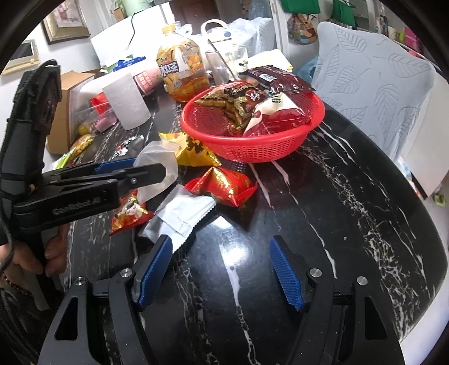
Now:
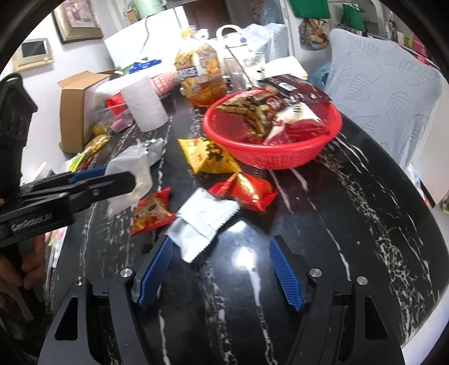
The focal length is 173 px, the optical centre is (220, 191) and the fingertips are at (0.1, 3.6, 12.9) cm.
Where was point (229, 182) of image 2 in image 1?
[204, 177]
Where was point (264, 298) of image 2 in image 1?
[244, 298]
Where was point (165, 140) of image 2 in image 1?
[147, 137]
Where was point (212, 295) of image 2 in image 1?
[191, 295]
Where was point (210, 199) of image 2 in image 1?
[186, 195]
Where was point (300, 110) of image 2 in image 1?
[279, 100]
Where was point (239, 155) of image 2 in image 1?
[216, 149]
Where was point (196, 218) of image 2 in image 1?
[171, 215]
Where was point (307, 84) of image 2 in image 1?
[288, 74]
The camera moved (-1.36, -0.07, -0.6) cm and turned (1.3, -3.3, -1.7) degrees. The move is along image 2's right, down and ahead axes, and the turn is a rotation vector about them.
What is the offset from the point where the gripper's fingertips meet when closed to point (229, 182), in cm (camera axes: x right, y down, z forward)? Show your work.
Same point in image 1: (204, 177)
Lens distortion: small
Without the rotation = (204, 177) rotated by (-1.3, 3.3, 1.7) degrees = (214, 181)
Disparity in x = 214 - 229 = -15 px
Pixels from centre = 214 - 220 = -6 px
Depth = (focal length * move right - pixels from centre * move ahead) / disparity = (173 * (-1.36) - (-6) * (-0.6)) / (-15) = (-235.28 - 3.6) / (-15) = -238.88 / (-15) = 15.9 cm
Right of the camera = (x - centre x) * depth / focal length = (229 - 220) * 15.9 / 173 = 0.8 cm
Down from the camera = (y - centre y) * depth / focal length = (182 - 191) * 15.9 / 173 = -0.8 cm
Offset = (right, down, depth) - fingertips = (0.8, -0.8, 15.9) - (0.1, 3.6, 12.9) = (0.7, -4.4, 3.0) cm
If I closed now, would that point be between the fingertips? no
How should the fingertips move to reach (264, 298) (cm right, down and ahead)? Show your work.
Same point in image 1: (244, 298)
Lens distortion: too large to triangulate
Estimated depth ~ 12.2 cm
Right of the camera ~ 3.6 cm
Down from the camera ~ 8.9 cm
Offset = (right, down, depth) - fingertips = (3.6, 8.9, 12.2) - (0.1, 3.6, 12.9) = (3.5, 5.3, -0.7) cm
If I closed now, would that point be between the fingertips? no
